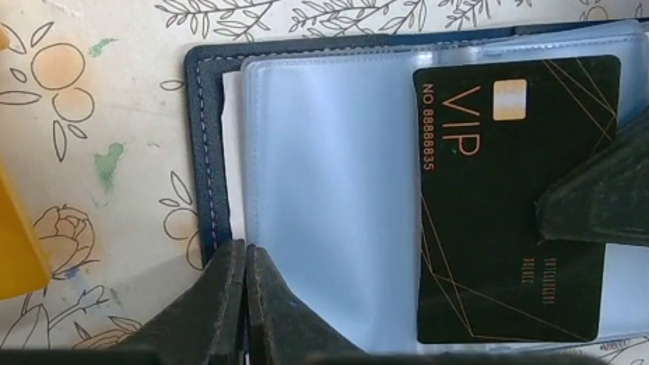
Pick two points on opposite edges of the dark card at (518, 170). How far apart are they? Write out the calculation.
Actual size: about 8.2 cm
Endpoints: (517, 63), (520, 340)
Apparent size = sqrt((520 - 517)^2 + (340 - 63)^2) = 277 px
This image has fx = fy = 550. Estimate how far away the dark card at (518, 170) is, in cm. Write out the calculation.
Depth = focal length * actual size / apparent size = 550 * 8.2 / 277 = 16.3 cm
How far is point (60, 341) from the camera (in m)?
0.143
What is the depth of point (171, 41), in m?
0.142
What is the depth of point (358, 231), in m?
0.158
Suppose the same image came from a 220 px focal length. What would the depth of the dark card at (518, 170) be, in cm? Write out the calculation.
Depth = focal length * actual size / apparent size = 220 * 8.2 / 277 = 6.5 cm
